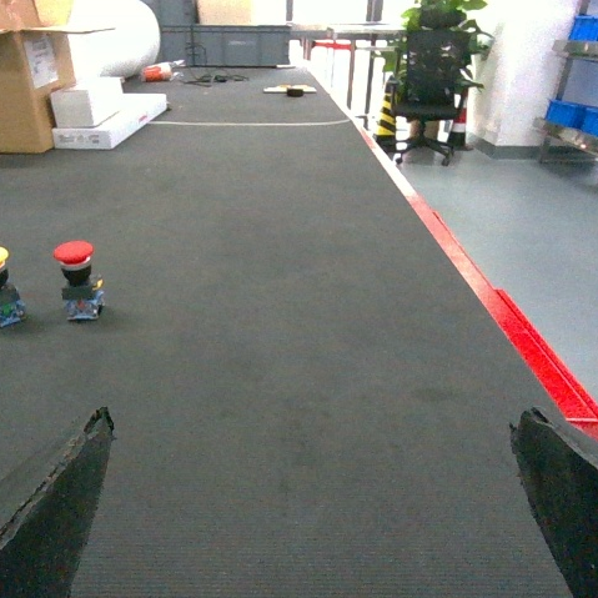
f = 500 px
* **the red strip at (573, 400) approach depth from the fingertips:** 26.4 cm
* **the red strip at (573, 400) lateral offset from jaws:** right: 25.6 cm
